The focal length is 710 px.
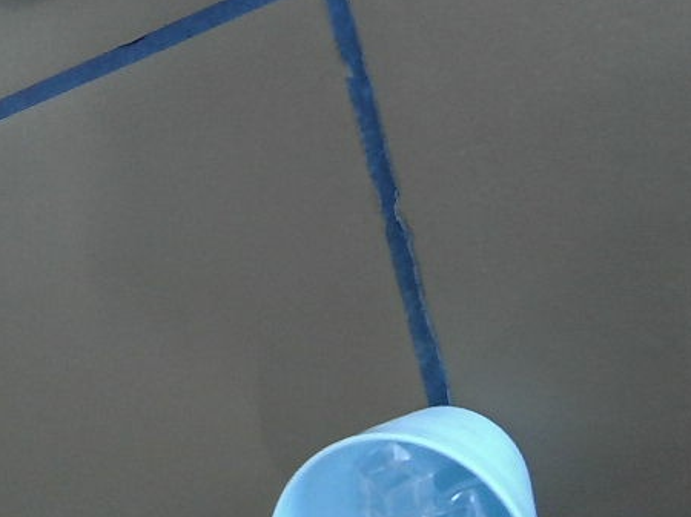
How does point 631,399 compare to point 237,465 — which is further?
point 237,465

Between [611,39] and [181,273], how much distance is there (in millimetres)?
196

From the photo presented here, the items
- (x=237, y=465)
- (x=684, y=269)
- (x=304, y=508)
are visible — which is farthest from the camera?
(x=237, y=465)

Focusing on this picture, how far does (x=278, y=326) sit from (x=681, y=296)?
15.2cm

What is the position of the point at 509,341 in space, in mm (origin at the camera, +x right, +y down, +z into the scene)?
(60, 31, 267)

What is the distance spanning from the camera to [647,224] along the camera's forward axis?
251mm

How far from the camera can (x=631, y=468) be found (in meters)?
0.255

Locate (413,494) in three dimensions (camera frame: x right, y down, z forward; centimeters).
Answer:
(2.4, 8.4, 25.8)

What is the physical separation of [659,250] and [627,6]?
0.087 meters

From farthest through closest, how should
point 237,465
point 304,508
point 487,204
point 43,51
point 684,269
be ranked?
point 43,51, point 237,465, point 487,204, point 684,269, point 304,508

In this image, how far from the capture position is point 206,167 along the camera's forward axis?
30.6 centimetres

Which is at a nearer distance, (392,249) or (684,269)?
(684,269)

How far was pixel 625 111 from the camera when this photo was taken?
0.828ft

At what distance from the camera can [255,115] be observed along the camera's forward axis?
29.8cm

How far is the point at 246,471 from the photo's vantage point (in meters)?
0.303

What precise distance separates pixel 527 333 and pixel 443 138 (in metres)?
0.080

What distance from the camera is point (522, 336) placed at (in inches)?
10.46

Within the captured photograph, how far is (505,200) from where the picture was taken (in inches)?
10.48

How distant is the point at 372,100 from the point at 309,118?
1.09 inches

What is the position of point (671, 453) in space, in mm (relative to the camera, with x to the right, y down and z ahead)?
(112, 67, 251)

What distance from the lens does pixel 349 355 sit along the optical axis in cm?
28.7

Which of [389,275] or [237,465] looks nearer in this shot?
[389,275]

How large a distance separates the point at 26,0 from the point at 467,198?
23.5cm
